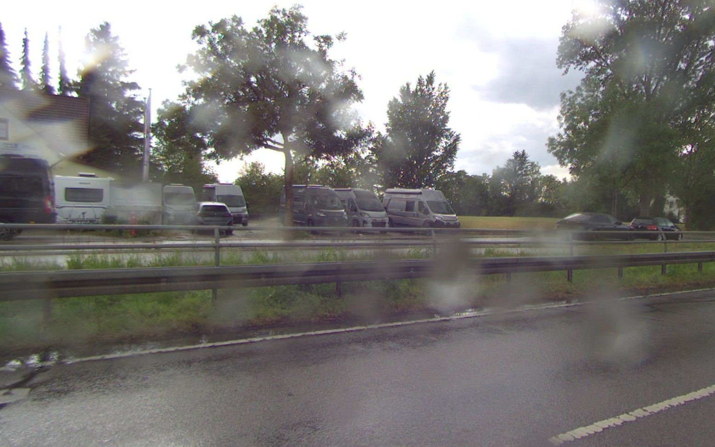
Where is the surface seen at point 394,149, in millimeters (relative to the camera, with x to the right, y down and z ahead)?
(3337, -6289, 39777)

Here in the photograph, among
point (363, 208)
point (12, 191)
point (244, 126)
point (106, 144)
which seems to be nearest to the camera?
point (12, 191)

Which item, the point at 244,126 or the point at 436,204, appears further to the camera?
the point at 436,204

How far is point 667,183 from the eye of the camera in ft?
144

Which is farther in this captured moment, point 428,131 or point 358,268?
point 428,131

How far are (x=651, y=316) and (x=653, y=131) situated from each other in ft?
132

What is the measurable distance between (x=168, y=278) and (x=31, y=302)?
2.19 meters

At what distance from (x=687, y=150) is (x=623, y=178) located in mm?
13675

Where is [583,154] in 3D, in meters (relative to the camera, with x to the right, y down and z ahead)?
(18.13, -5.30, 35.16)

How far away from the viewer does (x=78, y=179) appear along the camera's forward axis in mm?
22607

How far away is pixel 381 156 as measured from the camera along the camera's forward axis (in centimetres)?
3829

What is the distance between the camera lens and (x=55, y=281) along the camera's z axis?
5691mm

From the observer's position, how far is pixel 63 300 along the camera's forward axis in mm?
6352

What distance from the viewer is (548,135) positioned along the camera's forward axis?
36784mm

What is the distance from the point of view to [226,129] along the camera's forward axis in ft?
66.1

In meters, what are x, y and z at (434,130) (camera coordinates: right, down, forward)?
(6.65, -7.66, 38.34)

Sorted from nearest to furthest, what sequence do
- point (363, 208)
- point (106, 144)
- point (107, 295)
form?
point (107, 295), point (363, 208), point (106, 144)

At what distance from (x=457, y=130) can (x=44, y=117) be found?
29.3m

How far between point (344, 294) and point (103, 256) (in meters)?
4.36

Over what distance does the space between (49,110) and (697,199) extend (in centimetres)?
6145

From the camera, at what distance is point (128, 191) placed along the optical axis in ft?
66.6

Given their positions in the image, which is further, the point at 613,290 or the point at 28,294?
the point at 613,290

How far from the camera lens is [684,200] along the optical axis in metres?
48.4
